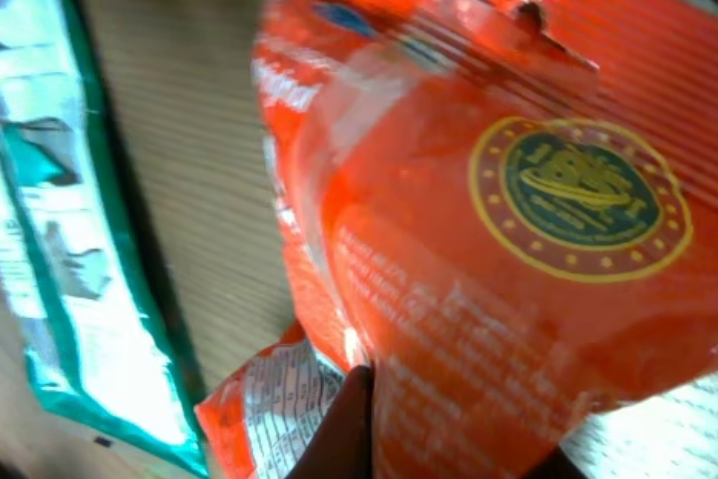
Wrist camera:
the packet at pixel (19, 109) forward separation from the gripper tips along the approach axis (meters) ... 0.096
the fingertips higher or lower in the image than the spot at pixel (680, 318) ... lower
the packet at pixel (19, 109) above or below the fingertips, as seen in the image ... above
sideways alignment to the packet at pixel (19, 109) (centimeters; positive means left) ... 13.7
